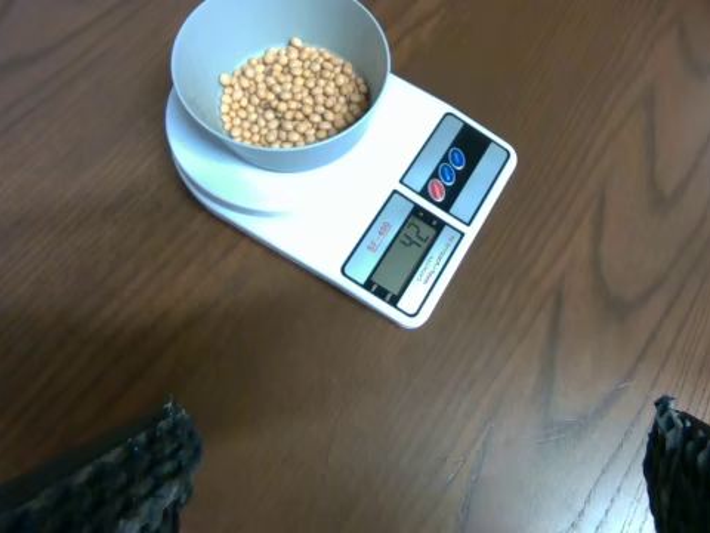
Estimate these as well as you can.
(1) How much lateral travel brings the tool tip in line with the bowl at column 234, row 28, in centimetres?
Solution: Left: 12 cm
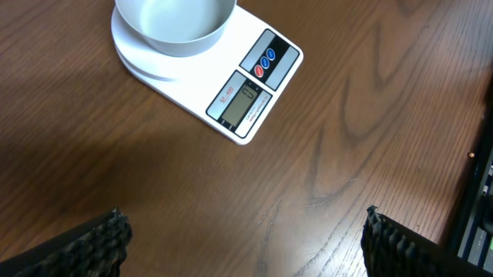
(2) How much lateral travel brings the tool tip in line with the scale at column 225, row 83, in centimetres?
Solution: Left: 3 cm
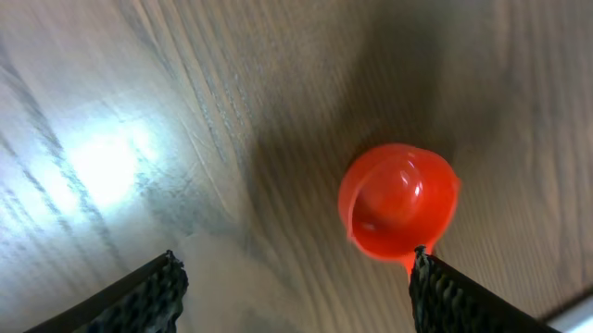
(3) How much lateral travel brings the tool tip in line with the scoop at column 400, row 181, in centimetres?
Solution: Right: 6 cm
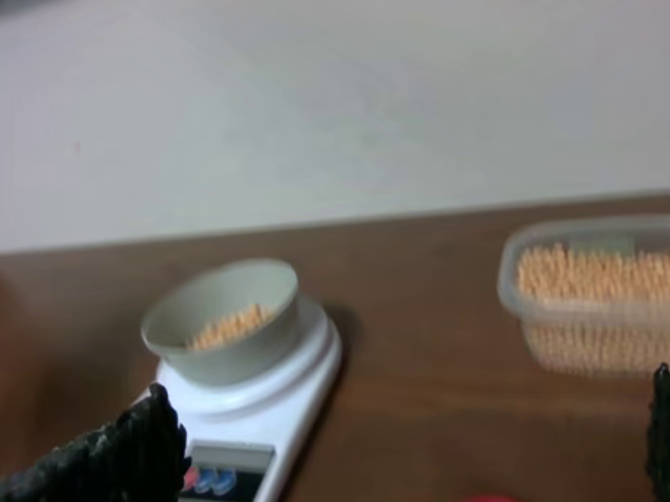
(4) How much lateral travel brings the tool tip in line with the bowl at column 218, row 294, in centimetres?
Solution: Left: 16 cm
